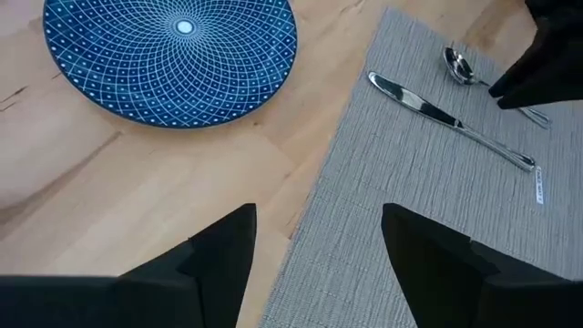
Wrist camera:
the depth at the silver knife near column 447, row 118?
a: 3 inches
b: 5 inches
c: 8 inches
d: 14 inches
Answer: d
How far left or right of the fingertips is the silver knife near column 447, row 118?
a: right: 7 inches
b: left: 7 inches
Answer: a
